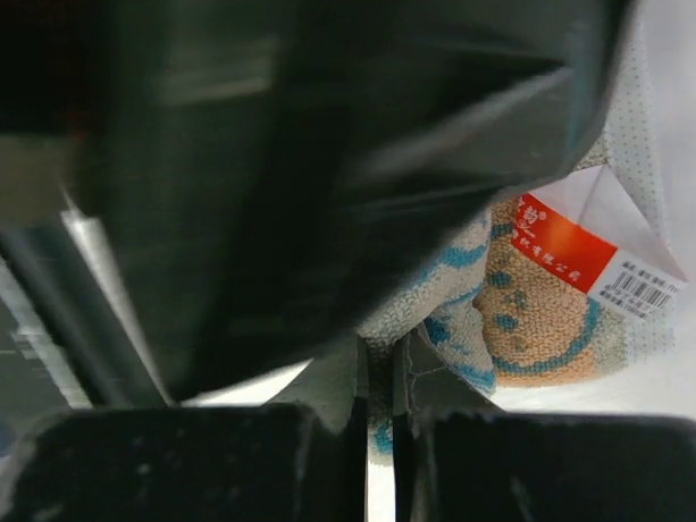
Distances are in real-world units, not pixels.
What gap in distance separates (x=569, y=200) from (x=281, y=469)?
0.131 metres

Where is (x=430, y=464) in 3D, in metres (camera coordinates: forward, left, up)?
(0.035, -0.006, -0.015)

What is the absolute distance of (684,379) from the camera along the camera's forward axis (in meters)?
0.158

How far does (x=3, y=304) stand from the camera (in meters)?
0.222

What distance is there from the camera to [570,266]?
143 mm

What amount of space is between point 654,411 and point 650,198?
3.03 inches

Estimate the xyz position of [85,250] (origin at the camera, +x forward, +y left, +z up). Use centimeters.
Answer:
(20.4, 10.4, 0.4)

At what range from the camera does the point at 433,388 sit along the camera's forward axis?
84 millimetres

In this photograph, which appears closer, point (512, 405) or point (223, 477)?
point (223, 477)

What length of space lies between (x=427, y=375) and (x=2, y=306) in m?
0.210

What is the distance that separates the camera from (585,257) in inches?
5.56

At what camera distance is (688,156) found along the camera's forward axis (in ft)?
0.451

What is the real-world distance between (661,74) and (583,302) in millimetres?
70

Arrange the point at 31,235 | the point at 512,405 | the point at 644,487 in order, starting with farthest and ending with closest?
the point at 31,235 > the point at 512,405 > the point at 644,487

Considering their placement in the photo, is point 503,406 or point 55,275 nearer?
point 503,406

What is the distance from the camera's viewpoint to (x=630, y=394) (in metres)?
0.164

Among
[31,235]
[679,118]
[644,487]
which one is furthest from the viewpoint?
[31,235]

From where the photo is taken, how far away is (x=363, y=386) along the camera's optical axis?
86 millimetres

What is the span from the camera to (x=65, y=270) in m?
0.211

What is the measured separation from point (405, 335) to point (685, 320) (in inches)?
4.16

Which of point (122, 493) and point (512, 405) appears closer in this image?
point (122, 493)

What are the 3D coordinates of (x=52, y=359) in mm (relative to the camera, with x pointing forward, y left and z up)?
(225, 128, -43)

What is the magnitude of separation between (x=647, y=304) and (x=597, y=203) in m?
0.037
